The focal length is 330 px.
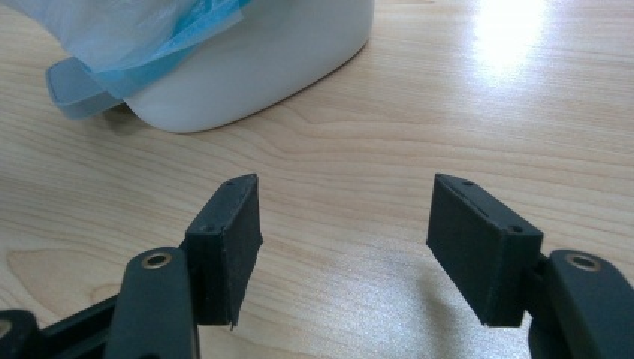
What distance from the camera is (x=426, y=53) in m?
0.21

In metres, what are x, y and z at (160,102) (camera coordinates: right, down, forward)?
(-0.080, -0.039, 0.166)

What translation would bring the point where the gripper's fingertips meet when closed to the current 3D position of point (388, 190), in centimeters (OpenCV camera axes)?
(2.3, -0.1, 3.2)

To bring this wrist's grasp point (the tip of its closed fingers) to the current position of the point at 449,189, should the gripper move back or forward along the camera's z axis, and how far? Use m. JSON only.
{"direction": "back", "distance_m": 0.025}

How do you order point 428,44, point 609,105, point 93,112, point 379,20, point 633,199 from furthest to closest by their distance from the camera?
point 379,20
point 428,44
point 93,112
point 609,105
point 633,199

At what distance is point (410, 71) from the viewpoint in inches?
7.93

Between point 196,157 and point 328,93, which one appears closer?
point 196,157

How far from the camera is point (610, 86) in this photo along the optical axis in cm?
16.9

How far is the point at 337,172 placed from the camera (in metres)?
0.16

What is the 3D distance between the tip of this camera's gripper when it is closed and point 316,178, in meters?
0.04

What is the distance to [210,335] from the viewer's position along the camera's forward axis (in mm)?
114

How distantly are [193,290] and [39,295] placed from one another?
112 millimetres

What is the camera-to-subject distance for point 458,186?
8.7 cm

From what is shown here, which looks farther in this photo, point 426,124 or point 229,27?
point 426,124

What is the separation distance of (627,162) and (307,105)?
153mm

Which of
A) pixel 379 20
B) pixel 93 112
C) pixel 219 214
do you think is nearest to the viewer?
pixel 219 214

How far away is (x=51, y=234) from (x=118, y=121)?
0.273 ft

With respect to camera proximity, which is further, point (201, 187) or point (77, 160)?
point (77, 160)

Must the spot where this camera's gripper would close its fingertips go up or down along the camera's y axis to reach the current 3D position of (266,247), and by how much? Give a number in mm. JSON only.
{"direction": "down", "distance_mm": 22}

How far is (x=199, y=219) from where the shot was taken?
7.4 centimetres

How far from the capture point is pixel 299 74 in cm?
18.9

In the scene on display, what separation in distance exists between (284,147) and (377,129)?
1.96 inches

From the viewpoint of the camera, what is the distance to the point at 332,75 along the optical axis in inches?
8.23

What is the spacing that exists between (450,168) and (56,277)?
0.18 metres

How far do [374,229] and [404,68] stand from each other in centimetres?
11.9

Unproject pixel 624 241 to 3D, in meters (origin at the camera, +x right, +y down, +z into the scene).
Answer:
(0.110, 0.022, 0.116)

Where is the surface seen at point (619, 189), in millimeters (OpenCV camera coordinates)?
(122, 4, 130)
